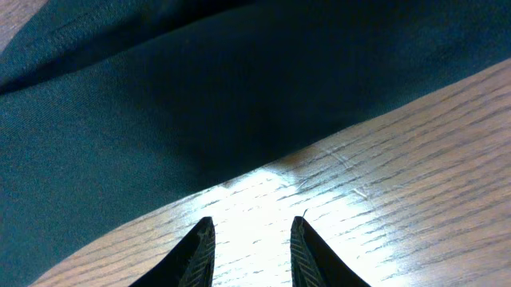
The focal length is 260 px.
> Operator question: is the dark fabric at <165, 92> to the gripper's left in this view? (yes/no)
Yes.
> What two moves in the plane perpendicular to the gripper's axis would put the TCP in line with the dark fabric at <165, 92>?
The sideways and vertical offset from the gripper's axis to the dark fabric at <165, 92> is 0.034 m to the left and 0.047 m up.
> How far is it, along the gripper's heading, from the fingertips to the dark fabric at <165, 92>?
To be level with the dark fabric at <165, 92>, the gripper must still advance 0.027 m.
